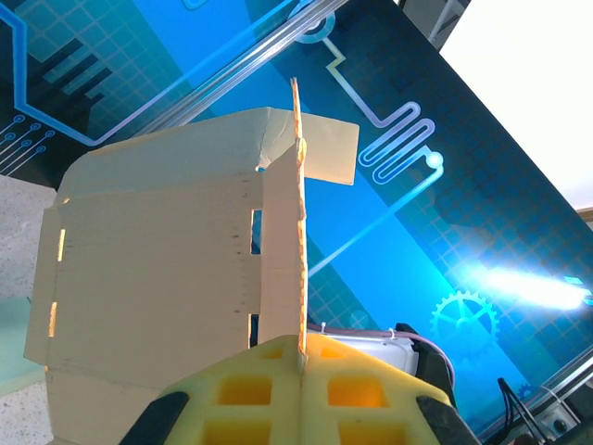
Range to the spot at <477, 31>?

188.0 cm

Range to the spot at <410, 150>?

86.1 cm

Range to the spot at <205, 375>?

7.0 cm

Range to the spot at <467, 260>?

83.2 cm

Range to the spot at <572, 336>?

79.7 cm

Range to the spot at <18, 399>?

42.4 cm

